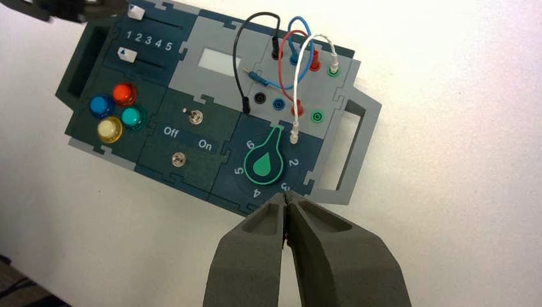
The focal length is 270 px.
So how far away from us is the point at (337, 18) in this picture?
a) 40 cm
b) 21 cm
a
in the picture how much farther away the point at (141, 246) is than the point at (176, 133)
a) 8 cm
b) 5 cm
a
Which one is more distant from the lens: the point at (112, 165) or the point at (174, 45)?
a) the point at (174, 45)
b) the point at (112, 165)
b
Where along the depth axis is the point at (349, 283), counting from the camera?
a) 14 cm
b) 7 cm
b
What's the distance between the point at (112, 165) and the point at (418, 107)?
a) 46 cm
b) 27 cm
a
